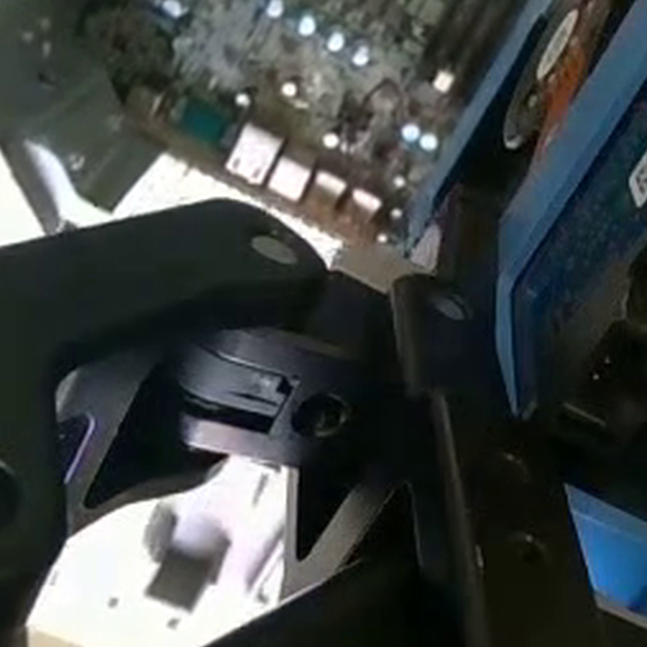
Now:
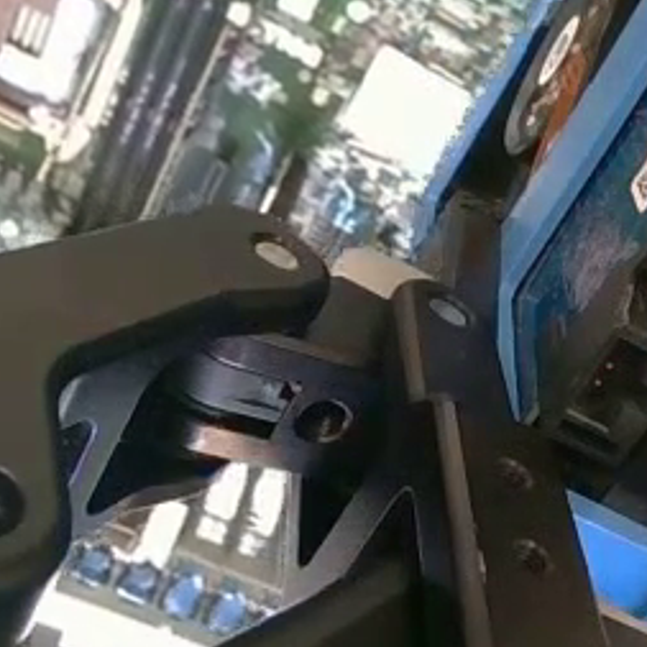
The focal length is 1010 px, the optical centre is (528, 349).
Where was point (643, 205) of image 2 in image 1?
moved
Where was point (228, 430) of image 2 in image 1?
moved
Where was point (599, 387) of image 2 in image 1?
moved
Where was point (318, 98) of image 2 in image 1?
out of view
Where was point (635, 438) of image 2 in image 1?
moved
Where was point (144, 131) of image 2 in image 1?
out of view
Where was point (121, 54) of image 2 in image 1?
out of view
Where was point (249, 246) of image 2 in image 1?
on the gripper
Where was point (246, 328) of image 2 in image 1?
on the gripper
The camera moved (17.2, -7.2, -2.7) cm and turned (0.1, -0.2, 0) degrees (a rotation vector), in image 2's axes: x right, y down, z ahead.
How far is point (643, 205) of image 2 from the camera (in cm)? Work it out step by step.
Same point in image 1: it moved, so can't triangulate
Estimated depth ≈ 10.8 cm
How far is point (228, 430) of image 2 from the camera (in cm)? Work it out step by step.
Same point in image 1: it moved, so can't triangulate
Estimated depth ≈ 10.2 cm
